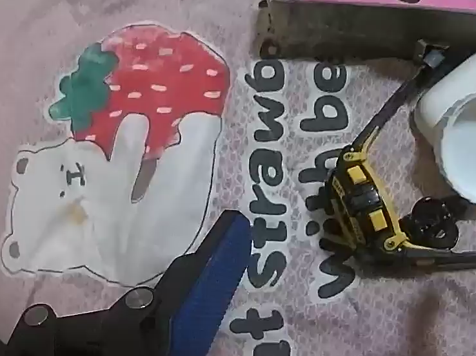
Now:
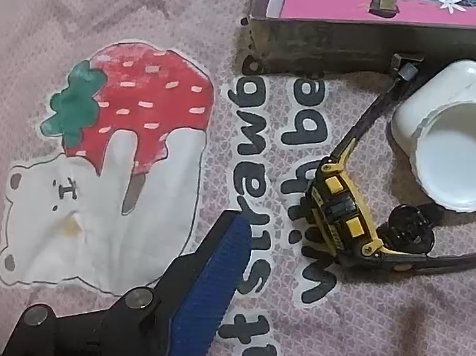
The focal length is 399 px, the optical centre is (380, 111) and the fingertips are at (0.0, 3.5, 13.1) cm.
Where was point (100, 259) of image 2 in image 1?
[108, 247]
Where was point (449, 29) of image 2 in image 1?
[474, 16]
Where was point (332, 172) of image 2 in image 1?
[354, 162]
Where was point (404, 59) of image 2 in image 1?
[429, 46]
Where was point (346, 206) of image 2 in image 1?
[369, 198]
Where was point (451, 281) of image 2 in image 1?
[473, 278]
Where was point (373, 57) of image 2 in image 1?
[396, 43]
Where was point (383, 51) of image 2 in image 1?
[406, 37]
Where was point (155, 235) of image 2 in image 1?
[165, 224]
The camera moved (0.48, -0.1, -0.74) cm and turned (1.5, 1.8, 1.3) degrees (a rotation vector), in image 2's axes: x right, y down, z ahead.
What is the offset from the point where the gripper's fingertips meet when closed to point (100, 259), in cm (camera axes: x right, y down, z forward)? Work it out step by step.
In image 1: (108, 247)
Lens distortion: too large to triangulate
Depth by eye: about 15.0 cm
Right of the camera: about -13.6 cm
Down from the camera: about 7.2 cm
From the fingertips = (right, down, depth) - fingertips = (-13.6, 7.2, 15.0) - (0.0, 3.5, 13.1) = (-13.6, 3.7, 1.9) cm
Would closing now pinch that exact spot? no
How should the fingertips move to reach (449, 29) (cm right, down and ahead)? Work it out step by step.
In image 1: (474, 16)
Lens distortion: too large to triangulate
Depth by eye: about 18.9 cm
Right of the camera: about 3.4 cm
Down from the camera: about -4.0 cm
From the fingertips = (right, down, depth) - fingertips = (3.4, -4.0, 18.9) - (0.0, 3.5, 13.1) = (3.4, -7.5, 5.8) cm
Would closing now pinch that exact spot? no
